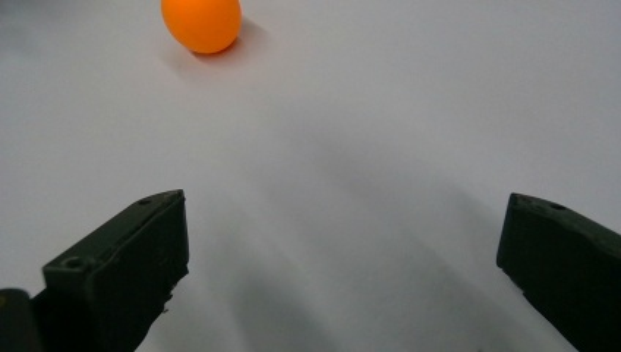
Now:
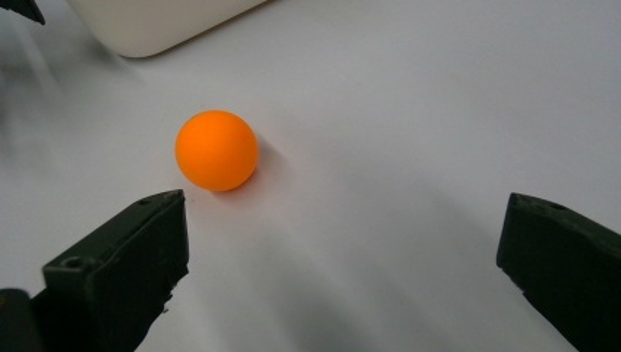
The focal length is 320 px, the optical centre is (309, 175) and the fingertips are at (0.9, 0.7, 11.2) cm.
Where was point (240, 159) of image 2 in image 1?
[224, 24]
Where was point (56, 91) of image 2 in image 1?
out of view
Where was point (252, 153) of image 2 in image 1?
[235, 20]
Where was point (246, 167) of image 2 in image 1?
[229, 33]
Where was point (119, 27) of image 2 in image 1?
out of view
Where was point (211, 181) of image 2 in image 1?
[196, 42]
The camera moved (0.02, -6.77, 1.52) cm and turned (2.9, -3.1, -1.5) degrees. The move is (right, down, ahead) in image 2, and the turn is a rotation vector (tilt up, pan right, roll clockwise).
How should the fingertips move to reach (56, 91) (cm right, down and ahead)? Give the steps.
In image 1: out of view, so can't triangulate
Depth ~ 23.5 cm
Right of the camera ~ -18.9 cm
Down from the camera ~ -6.3 cm
Offset = (right, down, depth) - fingertips = (-18.9, -6.3, 23.5) - (0.9, 0.7, 11.2) = (-19.8, -7.0, 12.3) cm
Would closing now pinch that exact spot? no
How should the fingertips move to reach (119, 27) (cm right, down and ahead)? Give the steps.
In image 1: out of view, so can't triangulate
Depth ~ 21.6 cm
Right of the camera ~ -13.0 cm
Down from the camera ~ -10.2 cm
Offset = (right, down, depth) - fingertips = (-13.0, -10.2, 21.6) - (0.9, 0.7, 11.2) = (-13.9, -10.9, 10.4) cm
Would closing now pinch that exact spot? no
